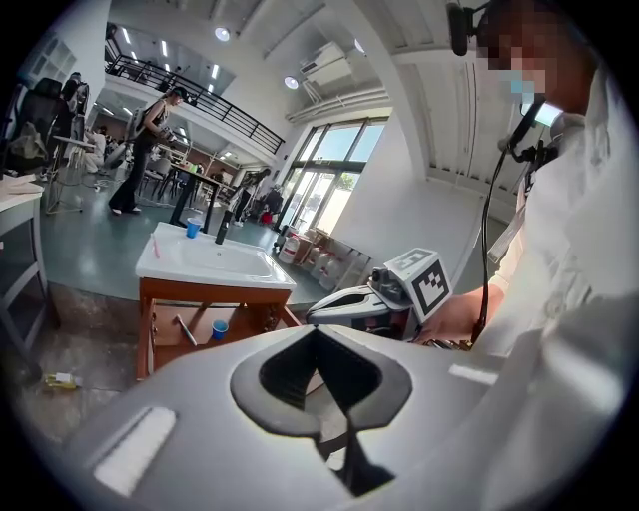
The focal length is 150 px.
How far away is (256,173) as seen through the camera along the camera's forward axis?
9.908ft

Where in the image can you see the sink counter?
[160,267]

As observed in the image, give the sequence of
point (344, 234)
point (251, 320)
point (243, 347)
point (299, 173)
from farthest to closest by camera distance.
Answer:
point (299, 173), point (344, 234), point (251, 320), point (243, 347)

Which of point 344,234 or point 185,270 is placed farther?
point 344,234

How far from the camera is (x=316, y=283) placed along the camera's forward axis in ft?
7.362

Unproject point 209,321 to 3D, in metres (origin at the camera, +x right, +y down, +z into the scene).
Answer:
(-0.524, 0.333, 0.616)

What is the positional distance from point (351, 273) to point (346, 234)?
2.990 ft

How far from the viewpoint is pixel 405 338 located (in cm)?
16.5

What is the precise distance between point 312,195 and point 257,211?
200.4cm

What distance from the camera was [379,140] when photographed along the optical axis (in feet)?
8.952

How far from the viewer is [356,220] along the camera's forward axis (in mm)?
2785

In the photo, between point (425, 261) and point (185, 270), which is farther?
point (185, 270)

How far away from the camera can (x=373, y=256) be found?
2.460 metres

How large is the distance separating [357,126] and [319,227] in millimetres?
3292

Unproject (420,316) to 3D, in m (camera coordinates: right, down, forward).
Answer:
(0.125, 0.075, 0.152)

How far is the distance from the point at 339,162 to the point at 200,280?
4.309 metres

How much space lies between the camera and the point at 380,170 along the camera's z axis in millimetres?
2622

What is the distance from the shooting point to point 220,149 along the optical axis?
13.937 feet
